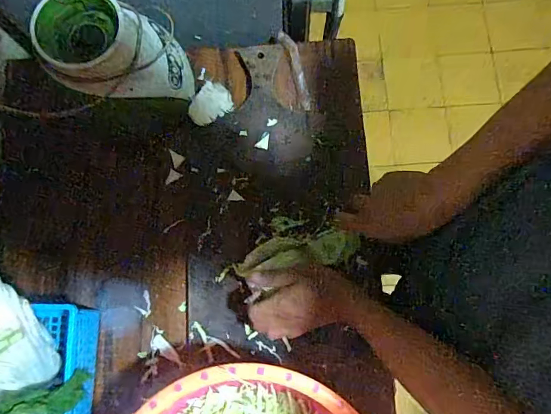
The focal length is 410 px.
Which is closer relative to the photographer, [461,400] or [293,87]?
[461,400]

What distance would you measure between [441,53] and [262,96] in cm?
102.1

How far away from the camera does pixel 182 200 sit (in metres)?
0.629

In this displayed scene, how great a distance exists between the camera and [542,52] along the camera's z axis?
1.372 meters

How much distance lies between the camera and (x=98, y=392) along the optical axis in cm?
59.6

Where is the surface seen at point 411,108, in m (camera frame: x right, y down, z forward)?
(0.460, -0.333, 1.403)

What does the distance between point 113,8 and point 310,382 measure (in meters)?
0.501

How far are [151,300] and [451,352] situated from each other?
41.6 cm

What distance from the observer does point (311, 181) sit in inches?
24.74

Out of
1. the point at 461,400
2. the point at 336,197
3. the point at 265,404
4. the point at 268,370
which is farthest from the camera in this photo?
the point at 336,197

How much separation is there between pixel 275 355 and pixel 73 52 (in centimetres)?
48.2

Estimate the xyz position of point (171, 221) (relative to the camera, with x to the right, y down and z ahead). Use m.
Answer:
(-0.156, 0.022, 0.622)

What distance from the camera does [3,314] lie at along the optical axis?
0.447 meters

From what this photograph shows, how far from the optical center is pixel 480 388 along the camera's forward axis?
370mm

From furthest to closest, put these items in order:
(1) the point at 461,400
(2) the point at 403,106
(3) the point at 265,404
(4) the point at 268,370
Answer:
(2) the point at 403,106
(3) the point at 265,404
(4) the point at 268,370
(1) the point at 461,400

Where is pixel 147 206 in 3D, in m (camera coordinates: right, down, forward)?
(-0.193, -0.001, 0.624)

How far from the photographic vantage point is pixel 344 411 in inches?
17.59

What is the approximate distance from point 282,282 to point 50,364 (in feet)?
1.081

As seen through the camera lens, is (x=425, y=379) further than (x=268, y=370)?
No

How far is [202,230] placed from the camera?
0.621 metres

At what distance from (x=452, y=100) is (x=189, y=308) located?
1217mm

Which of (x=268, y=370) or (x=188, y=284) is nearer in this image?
(x=268, y=370)

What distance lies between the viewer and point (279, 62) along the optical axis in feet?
2.213
